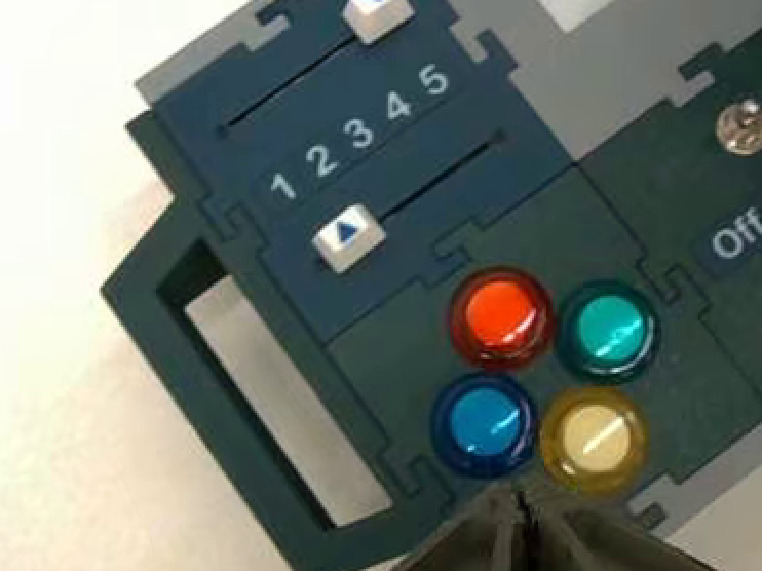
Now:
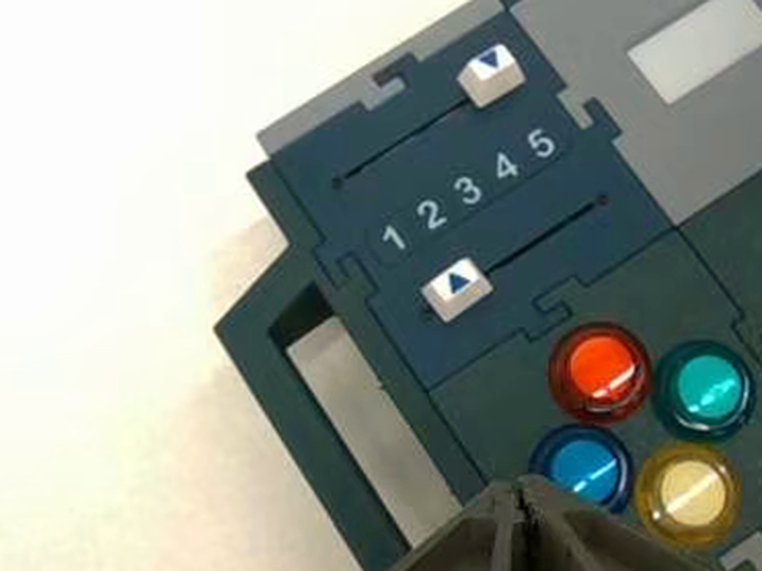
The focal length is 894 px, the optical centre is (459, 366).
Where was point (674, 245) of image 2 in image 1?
[574, 182]
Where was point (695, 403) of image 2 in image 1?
[598, 346]
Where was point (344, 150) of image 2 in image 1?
[227, 97]
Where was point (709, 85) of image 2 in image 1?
[608, 10]
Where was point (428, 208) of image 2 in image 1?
[317, 153]
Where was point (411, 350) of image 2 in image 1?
[306, 304]
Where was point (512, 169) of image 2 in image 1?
[404, 108]
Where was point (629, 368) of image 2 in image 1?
[529, 313]
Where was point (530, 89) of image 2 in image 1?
[420, 22]
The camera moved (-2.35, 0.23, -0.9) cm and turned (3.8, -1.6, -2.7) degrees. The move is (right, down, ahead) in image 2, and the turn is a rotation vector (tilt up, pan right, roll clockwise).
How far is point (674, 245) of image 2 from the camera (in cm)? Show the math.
Same point in image 1: (574, 182)
Lens distortion: small
Corrected for the turn = (574, 182) rotated by (-3.8, 1.6, 2.7) degrees = (605, 249)
Parallax in x = 605 - 674 = -69 px
Pixels from centre = 605 - 459 = 146 px
Depth = (focal length * move right - pixels from centre * move ahead) / parallax = (894 * (-2.35) - 146 * (-0.9)) / (-69) = (-2100.9 - (-131.4)) / (-69) = -1969.5 / (-69) = 28.5 cm
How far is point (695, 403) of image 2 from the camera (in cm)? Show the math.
Same point in image 1: (598, 346)
Lens distortion: small
Corrected for the turn = (598, 346) rotated by (-3.8, 1.6, 2.7) degrees = (623, 413)
Parallax in x = 623 - 695 = -72 px
Pixels from centre = 623 - 459 = 164 px
Depth = (focal length * move right - pixels from centre * move ahead) / parallax = (894 * (-2.35) - 164 * (-0.9)) / (-72) = (-2100.9 - (-147.6)) / (-72) = -1953.3 / (-72) = 27.1 cm
